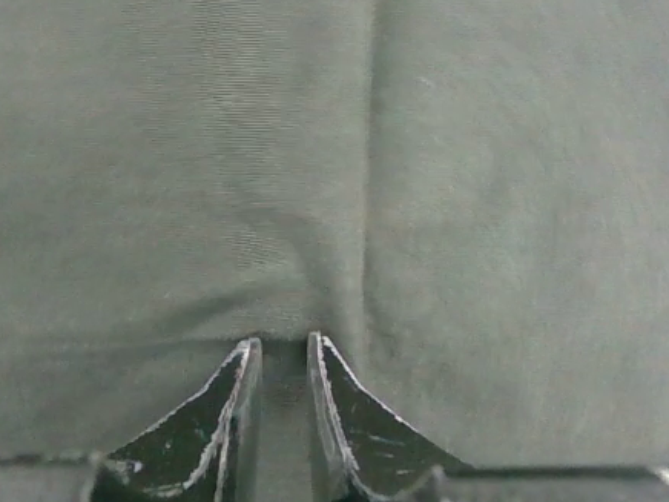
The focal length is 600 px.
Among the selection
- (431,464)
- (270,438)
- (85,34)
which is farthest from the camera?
(270,438)

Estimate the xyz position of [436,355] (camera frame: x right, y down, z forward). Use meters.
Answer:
(0.027, 0.028, 0.160)

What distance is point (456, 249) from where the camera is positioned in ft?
0.514

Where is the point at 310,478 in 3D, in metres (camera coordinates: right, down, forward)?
(-0.006, 0.061, 0.158)

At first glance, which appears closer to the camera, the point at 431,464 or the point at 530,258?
the point at 431,464

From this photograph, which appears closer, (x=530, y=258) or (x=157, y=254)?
(x=157, y=254)

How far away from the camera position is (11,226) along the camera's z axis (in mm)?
133

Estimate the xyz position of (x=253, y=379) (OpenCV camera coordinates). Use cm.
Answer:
(-1.7, 2.7, 12.3)

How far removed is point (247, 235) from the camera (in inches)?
5.57

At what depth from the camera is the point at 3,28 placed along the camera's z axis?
0.418 feet

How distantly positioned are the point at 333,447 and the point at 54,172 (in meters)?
0.093

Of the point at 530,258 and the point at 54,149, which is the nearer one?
the point at 54,149

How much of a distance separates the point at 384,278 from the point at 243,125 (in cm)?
5.1

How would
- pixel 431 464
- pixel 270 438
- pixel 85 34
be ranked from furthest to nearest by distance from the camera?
pixel 270 438 > pixel 85 34 > pixel 431 464

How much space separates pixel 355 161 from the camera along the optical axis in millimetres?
146

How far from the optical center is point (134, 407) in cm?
14.5

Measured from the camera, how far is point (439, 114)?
150 millimetres

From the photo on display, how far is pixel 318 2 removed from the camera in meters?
0.137

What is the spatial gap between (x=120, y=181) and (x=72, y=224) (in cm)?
1.5

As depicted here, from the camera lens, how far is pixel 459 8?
148 millimetres

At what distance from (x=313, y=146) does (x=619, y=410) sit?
121 mm

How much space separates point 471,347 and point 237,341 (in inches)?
2.47

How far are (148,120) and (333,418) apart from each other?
8.2cm
